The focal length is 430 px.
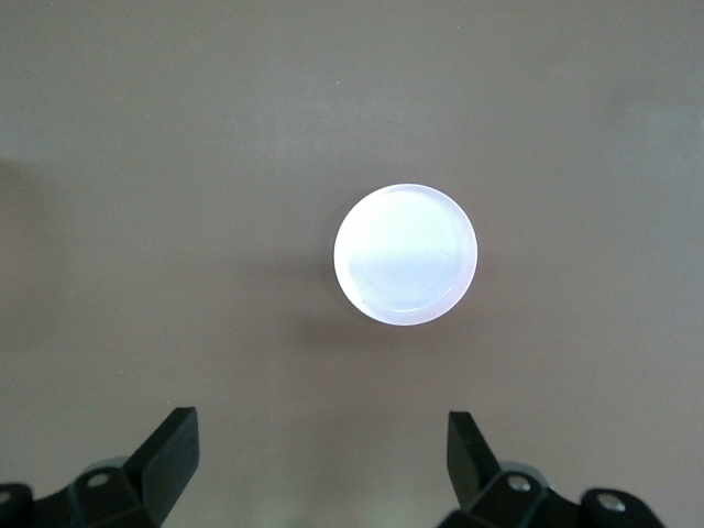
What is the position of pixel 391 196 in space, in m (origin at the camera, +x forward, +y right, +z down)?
(0.545, 0.046, -0.089)

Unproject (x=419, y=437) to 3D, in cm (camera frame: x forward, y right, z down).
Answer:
(62.0, 9.5, 25.1)

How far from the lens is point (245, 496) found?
63.5 centimetres

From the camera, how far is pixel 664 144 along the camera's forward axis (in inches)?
21.48

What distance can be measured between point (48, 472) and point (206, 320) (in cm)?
34.2

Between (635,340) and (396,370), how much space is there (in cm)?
34.0

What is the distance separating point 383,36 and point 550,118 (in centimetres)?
23.4

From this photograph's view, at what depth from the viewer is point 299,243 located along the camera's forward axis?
564mm

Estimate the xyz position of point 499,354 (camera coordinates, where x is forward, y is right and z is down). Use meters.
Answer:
(0.598, 0.204, 0.125)

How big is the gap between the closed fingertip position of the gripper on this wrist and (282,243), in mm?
419

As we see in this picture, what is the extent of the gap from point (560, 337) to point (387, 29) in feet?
1.535

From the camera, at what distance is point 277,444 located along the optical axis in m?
0.620

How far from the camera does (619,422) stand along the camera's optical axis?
620 mm

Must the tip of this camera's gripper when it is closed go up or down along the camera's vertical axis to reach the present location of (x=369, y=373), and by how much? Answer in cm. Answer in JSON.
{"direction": "down", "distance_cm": 9.2}

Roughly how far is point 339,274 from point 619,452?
1.638 feet

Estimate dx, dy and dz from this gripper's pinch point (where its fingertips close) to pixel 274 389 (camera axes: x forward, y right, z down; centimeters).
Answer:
(44.0, -10.3, 11.7)

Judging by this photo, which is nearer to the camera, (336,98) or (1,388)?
(336,98)

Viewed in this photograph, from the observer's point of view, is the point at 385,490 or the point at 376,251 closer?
the point at 376,251

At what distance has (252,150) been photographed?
21.29 inches

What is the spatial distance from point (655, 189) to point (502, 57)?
268mm

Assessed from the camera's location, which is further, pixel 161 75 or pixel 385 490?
pixel 385 490

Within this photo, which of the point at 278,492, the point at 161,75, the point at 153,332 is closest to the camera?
the point at 161,75

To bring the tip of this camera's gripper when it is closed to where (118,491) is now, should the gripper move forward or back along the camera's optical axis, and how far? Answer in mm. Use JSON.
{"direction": "back", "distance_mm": 61}

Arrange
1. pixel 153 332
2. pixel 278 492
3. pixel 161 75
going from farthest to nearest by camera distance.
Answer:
pixel 278 492
pixel 153 332
pixel 161 75

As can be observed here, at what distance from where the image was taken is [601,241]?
1.866 ft

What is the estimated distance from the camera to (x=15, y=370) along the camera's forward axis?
23.37 inches

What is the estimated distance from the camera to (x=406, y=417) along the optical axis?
0.614 meters
